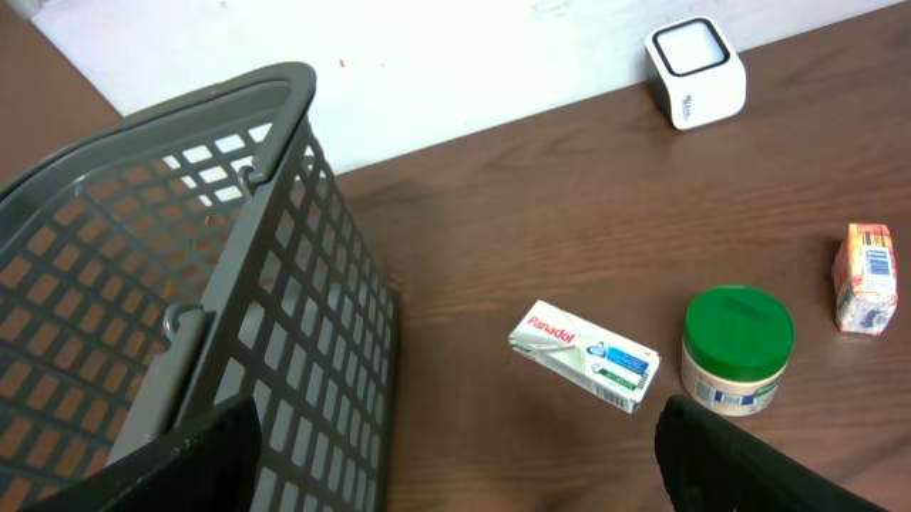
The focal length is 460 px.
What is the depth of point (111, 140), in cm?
38.7
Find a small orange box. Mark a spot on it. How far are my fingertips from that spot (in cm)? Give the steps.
Where the fingertips would meet: at (454, 419), depth ≈ 9.5 cm
Small orange box: at (866, 278), depth ≈ 33.8 cm
Ahead = object depth − fingertip depth = 33.8 − 9.5 = 24.3 cm
Right of the fingertips ≈ 30.3 cm
Down from the fingertips ≈ -1.7 cm
Total distance = √(ahead² + right² + down²) = √(24.3² + 30.3² + (-1.7)²) = 38.9 cm
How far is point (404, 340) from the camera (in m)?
0.49
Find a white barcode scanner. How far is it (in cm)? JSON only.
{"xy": [695, 70], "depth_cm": 54.8}
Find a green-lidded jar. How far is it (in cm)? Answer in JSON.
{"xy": [735, 349], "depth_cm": 30.2}
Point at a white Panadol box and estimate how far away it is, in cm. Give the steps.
Location: (584, 354)
Opposite edges: (519, 321), (648, 385)
Span in the image = √((648 − 519)² + (385 − 321)²) = 144 px
Real span ≈ 12.3 cm
Distance = focal length × real span / span in the image = 460 × 12.3 / 144 = 39.3 cm
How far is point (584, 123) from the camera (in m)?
0.65
